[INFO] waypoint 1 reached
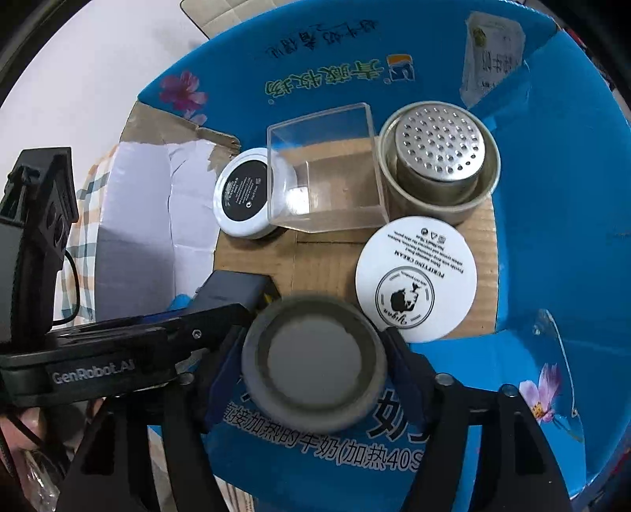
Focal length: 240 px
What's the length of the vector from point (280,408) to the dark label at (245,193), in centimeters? 15.0 centimeters
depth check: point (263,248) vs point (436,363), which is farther Point (263,248)
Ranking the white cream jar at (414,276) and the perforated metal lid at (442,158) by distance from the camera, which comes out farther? The white cream jar
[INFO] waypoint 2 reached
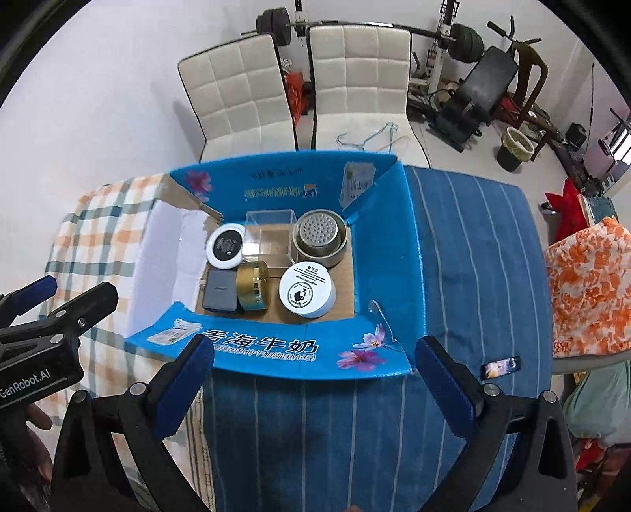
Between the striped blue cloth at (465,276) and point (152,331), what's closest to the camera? Point (152,331)
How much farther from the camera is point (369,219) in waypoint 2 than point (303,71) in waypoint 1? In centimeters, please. 19.8 centimeters
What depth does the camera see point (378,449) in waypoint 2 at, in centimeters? 26.0 centimeters
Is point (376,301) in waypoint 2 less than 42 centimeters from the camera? Yes
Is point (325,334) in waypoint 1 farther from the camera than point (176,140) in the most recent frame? No
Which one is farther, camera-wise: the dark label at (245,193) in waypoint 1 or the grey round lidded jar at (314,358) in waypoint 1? The dark label
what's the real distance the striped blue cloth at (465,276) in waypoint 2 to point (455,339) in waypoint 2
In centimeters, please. 10.1 centimeters
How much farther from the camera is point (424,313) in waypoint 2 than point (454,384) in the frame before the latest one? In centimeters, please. 14.3 centimeters
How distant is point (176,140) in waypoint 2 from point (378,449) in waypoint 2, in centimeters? 132.3 centimeters
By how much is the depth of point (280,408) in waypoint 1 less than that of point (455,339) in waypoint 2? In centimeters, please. 21.8 centimeters
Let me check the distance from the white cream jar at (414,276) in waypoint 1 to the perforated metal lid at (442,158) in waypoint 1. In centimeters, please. 6.2 centimeters
